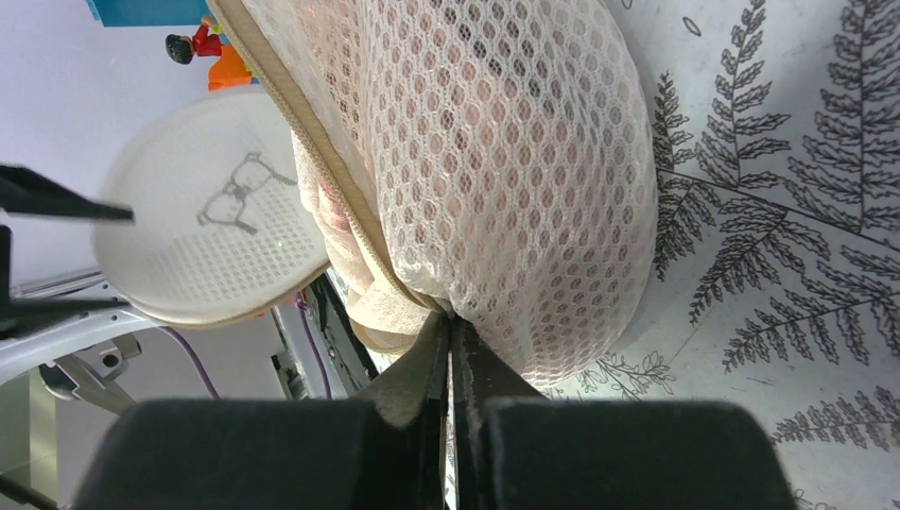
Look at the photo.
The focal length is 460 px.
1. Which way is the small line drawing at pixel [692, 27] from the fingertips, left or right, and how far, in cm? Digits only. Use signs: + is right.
4.8
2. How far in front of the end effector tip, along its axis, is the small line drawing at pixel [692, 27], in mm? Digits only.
12
